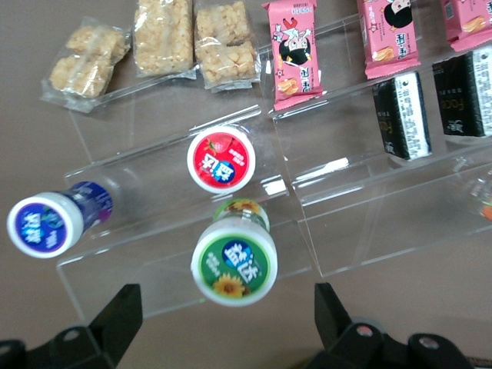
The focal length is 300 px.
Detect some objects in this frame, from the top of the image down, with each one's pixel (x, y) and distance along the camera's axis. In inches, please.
- pink snack packet: [390, 41]; 12.3 in
- pink snack packet: [295, 63]; 12.6 in
- black small box: [463, 90]; 10.0 in
- black small box: [400, 112]; 9.9 in
- clear plastic display rack: [101, 244]; 17.1 in

